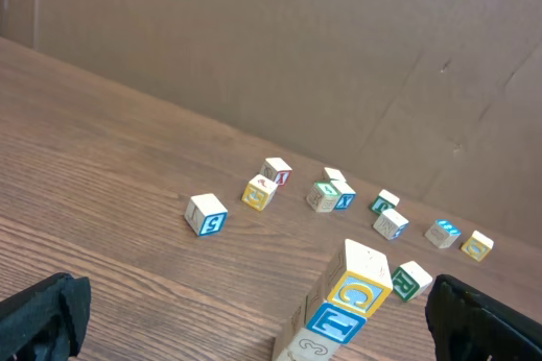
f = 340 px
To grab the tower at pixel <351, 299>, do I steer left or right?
right

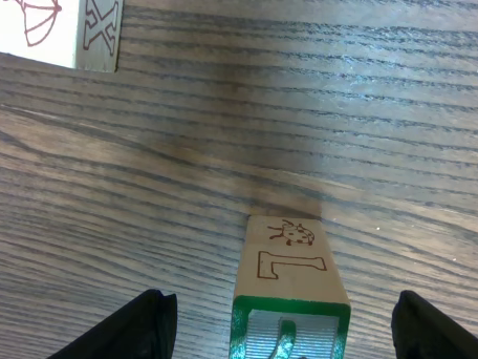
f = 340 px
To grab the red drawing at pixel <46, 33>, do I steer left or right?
left

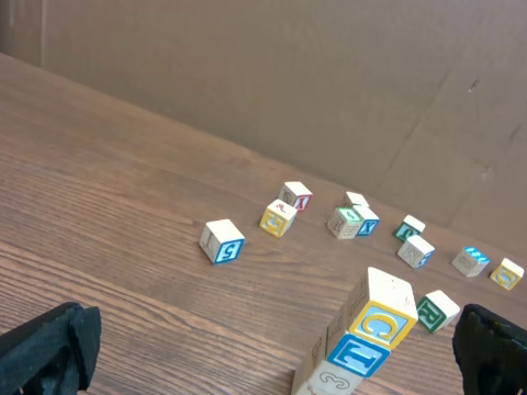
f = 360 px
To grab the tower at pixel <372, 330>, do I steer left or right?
right

